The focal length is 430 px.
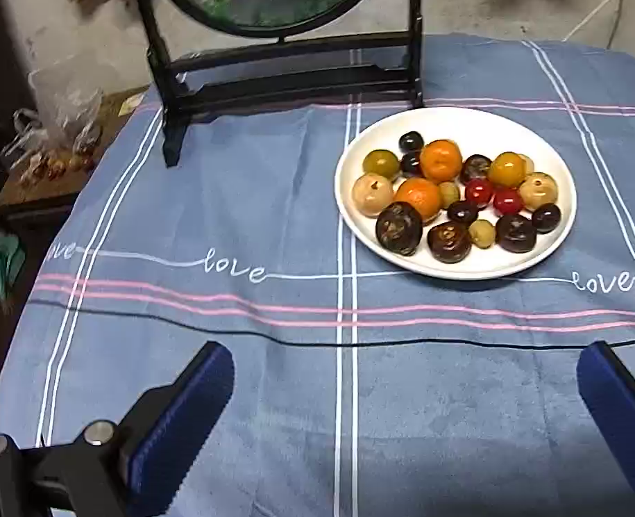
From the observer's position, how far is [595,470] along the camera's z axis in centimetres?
25.3

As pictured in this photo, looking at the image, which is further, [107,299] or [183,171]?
[183,171]

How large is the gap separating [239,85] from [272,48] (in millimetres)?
78

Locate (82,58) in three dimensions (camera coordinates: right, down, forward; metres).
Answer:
(-0.684, -0.519, 0.960)

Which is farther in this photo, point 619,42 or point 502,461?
point 619,42

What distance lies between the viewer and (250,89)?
552 mm

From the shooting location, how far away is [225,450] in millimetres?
321

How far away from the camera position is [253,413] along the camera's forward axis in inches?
13.31

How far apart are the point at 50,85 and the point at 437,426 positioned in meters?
1.195

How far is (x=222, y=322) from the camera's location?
389 millimetres

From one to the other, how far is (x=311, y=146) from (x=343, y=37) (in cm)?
14.7

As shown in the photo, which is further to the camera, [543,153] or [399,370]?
[543,153]

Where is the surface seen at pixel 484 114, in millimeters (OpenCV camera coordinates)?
(203, -179, 478)

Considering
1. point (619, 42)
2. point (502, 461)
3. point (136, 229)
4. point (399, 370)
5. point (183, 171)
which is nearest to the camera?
point (502, 461)

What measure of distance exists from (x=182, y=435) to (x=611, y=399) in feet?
0.333

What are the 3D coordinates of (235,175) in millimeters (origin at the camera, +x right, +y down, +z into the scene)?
(-102, -99, 509)

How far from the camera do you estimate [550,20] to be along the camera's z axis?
3.148ft

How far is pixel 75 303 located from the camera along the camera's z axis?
0.422 metres

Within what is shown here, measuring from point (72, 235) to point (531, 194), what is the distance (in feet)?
1.760

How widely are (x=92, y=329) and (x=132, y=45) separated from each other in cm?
113.9

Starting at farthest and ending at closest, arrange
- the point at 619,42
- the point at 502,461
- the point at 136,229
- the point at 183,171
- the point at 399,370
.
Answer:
the point at 619,42
the point at 183,171
the point at 136,229
the point at 399,370
the point at 502,461

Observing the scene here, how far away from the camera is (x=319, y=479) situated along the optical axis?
0.982 ft

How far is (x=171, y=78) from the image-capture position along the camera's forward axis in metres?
0.535
